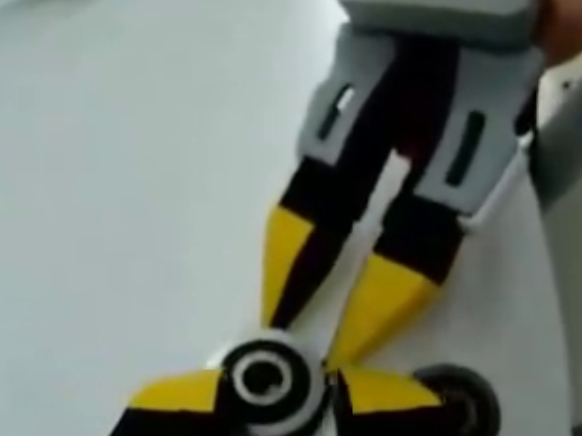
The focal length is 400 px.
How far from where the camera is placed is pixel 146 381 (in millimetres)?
142

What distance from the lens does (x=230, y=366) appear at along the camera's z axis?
0.424 feet

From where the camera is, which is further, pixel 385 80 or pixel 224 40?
pixel 224 40

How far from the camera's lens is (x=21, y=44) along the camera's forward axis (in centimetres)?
38.5

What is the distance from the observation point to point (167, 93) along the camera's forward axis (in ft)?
0.935

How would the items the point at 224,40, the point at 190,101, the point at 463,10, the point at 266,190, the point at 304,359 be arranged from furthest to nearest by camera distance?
1. the point at 224,40
2. the point at 190,101
3. the point at 266,190
4. the point at 304,359
5. the point at 463,10

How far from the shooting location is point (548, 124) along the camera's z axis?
0.236 m

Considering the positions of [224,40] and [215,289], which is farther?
[224,40]

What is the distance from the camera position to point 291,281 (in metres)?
0.148

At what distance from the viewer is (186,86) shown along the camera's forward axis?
292 mm

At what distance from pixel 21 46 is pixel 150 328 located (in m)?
0.430

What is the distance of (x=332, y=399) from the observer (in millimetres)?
135

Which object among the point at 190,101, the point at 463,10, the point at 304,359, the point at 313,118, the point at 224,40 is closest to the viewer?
the point at 463,10

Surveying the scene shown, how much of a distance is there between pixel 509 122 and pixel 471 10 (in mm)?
37

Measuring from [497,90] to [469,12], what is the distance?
0.027 metres

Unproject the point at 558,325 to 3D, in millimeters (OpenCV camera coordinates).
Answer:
(127, 53, 157)

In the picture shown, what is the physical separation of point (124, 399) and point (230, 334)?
0.051 m

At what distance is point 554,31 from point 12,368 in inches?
11.09

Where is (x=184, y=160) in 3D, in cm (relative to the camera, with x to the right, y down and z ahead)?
(-6.3, -3.4, 23.1)

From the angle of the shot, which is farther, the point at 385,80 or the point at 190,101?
the point at 190,101

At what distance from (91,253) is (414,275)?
150mm

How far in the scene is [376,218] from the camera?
0.202 m

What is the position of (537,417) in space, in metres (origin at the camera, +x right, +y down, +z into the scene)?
(0.101, 0.084, 0.129)
